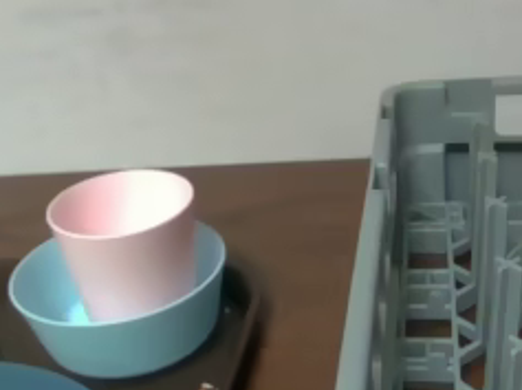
(1) If you kept only the pixel columns with index below width / 2, would the part of the light blue bowl @ column 111, row 349 still be visible?
Solution: Yes.
(2) Suppose the pink cup and a cup placed at the exact middle of the image trade positions. Which way does the pink cup travel, right or left?
Solution: Right.
